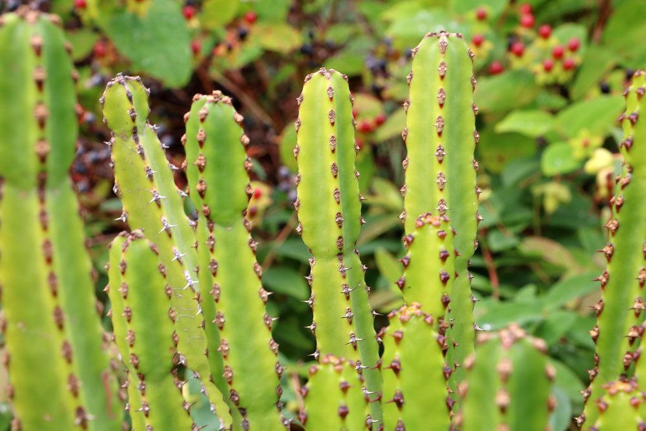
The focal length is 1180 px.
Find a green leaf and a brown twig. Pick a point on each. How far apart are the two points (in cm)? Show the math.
Green leaf: pixel (590, 115), depth ≈ 136.2 cm
Brown twig: pixel (491, 271), depth ≈ 140.4 cm
Gap across the image ≈ 21.1 cm
Depth gap = 140.4 - 136.2 = 4.2 cm
Straight-line distance = √(gap across the image² + depth gap²) = √(21.1² + 4.2²) = 21.5 cm
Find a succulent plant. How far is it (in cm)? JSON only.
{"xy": [451, 189], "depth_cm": 90.4}
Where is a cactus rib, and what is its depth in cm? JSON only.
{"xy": [333, 223], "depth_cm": 88.8}
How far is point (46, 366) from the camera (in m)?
0.73
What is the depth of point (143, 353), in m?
0.80
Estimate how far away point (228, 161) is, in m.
0.83
